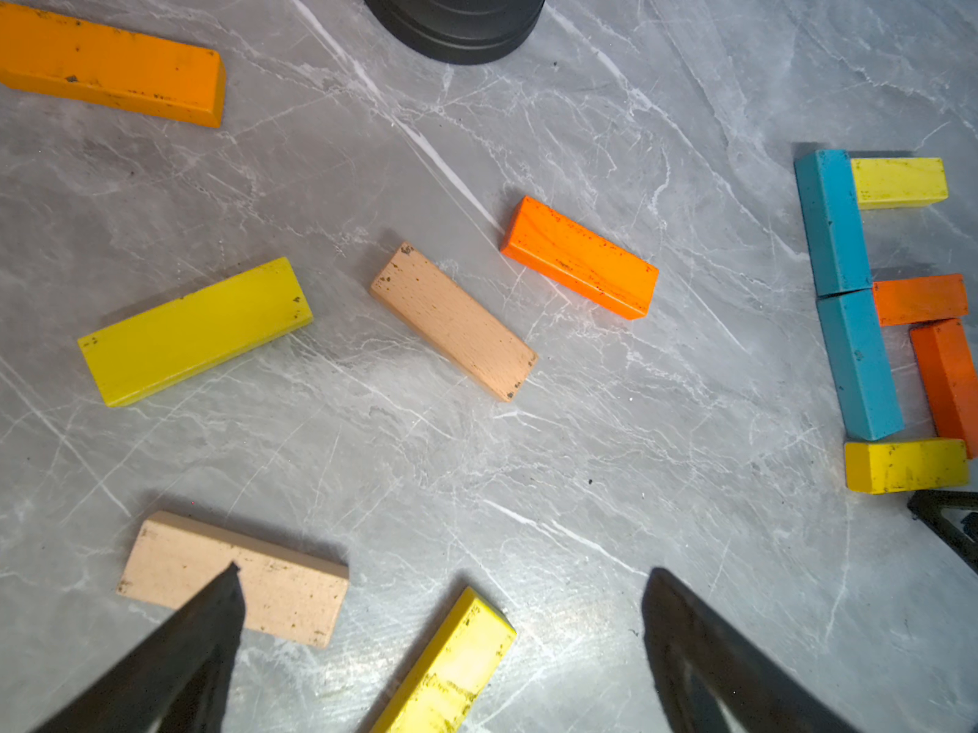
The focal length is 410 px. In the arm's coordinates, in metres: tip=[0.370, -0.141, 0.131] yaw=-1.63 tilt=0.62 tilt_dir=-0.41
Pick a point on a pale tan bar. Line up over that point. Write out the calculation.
Pale tan bar: at (291, 595)
Where the gripper would land: (392, 493)
Error right in the image ≈ -0.044 m
Error up in the image ≈ -0.036 m
Image right, in the arm's axes = (cos(yaw), sin(yaw)) = (cos(-1.63), sin(-1.63)) = (-0.059, -0.998)
Image up, in the arm's axes = (-sin(yaw), cos(yaw)) = (0.998, -0.059)
Move = error right * image right + error up * image up = -0.044 * (-0.059, -0.998) + (-0.036) * (0.998, -0.059) = (-0.033, 0.046) m
Target = tip + move = (0.370, -0.141) + (-0.033, 0.046) = (0.337, -0.095) m
Length of the move = sqrt((-0.033)^2 + 0.046^2) = 0.057 m
Lined up before moving (within 0.02 m)? 0.057 >= 0.02, so no
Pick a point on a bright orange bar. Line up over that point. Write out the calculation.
Bright orange bar: at (580, 258)
Where the gripper would land: (392, 493)
Error right in the image ≈ 0.099 m
Error up in the image ≈ 0.116 m
Image right, in the arm's axes = (cos(yaw), sin(yaw)) = (cos(-1.63), sin(-1.63)) = (-0.059, -0.998)
Image up, in the arm's axes = (-sin(yaw), cos(yaw)) = (0.998, -0.059)
Move = error right * image right + error up * image up = 0.099 * (-0.059, -0.998) + 0.116 * (0.998, -0.059) = (0.110, -0.106) m
Target = tip + move = (0.370, -0.141) + (0.110, -0.106) = (0.480, -0.247) m
Length of the move = sqrt(0.110^2 + (-0.106)^2) = 0.153 m
Lined up before moving (within 0.02 m)? 0.153 >= 0.02, so no
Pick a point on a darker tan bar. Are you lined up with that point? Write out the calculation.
Darker tan bar: at (455, 322)
Where the gripper would land: (392, 493)
Error right in the image ≈ 0.028 m
Error up in the image ≈ 0.080 m
Image right, in the arm's axes = (cos(yaw), sin(yaw)) = (cos(-1.63), sin(-1.63)) = (-0.059, -0.998)
Image up, in the arm's axes = (-sin(yaw), cos(yaw)) = (0.998, -0.059)
Move = error right * image right + error up * image up = 0.028 * (-0.059, -0.998) + 0.080 * (0.998, -0.059) = (0.078, -0.033) m
Target = tip + move = (0.370, -0.141) + (0.078, -0.033) = (0.448, -0.174) m
Length of the move = sqrt(0.078^2 + (-0.033)^2) = 0.085 m
Lined up (within 0.02 m)? 0.085 >= 0.02, so no
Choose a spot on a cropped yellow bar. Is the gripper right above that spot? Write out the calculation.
Cropped yellow bar: at (445, 661)
Where the gripper would land: (392, 493)
Error right in the image ≈ 0.025 m
Error up in the image ≈ -0.070 m
Image right, in the arm's axes = (cos(yaw), sin(yaw)) = (cos(-1.63), sin(-1.63)) = (-0.059, -0.998)
Image up, in the arm's axes = (-sin(yaw), cos(yaw)) = (0.998, -0.059)
Move = error right * image right + error up * image up = 0.025 * (-0.059, -0.998) + (-0.070) * (0.998, -0.059) = (-0.071, -0.021) m
Target = tip + move = (0.370, -0.141) + (-0.071, -0.021) = (0.299, -0.162) m
Length of the move = sqrt((-0.071)^2 + (-0.021)^2) = 0.074 m
Lined up (within 0.02 m)? 0.074 >= 0.02, so no
